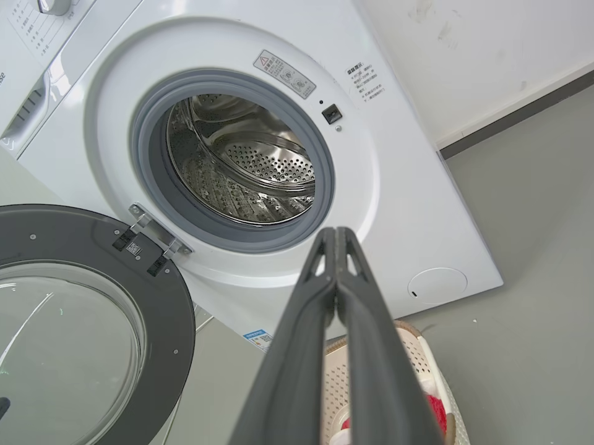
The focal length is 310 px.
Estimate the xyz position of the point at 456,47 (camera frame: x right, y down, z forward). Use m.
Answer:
(0.445, -0.492, 0.804)

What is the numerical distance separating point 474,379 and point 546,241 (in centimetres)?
32.2

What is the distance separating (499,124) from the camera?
89.5cm

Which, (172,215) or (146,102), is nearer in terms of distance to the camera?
(146,102)

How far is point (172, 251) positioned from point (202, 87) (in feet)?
1.089

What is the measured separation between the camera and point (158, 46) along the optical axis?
16.45 inches

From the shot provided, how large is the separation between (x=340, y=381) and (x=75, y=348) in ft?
1.474

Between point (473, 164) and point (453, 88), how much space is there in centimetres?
23.8

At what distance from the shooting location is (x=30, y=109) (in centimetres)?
50.2

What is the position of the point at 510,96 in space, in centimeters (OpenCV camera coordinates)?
(63.8, -38.1, 84.5)

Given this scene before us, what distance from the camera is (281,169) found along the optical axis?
0.919 m

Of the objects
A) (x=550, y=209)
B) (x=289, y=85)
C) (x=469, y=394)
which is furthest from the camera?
(x=550, y=209)

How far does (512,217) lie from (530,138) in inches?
12.21

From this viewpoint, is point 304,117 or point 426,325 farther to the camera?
point 426,325

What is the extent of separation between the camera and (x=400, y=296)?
618mm

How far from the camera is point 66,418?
49.8 cm

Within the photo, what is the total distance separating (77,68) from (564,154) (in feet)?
3.315

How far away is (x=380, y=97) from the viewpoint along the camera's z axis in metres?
0.384

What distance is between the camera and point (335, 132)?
0.445m

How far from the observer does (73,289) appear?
20.15 inches

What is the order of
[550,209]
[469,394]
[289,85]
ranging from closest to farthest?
1. [289,85]
2. [469,394]
3. [550,209]

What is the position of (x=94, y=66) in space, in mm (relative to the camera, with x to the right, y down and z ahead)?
(-278, -216, 442)
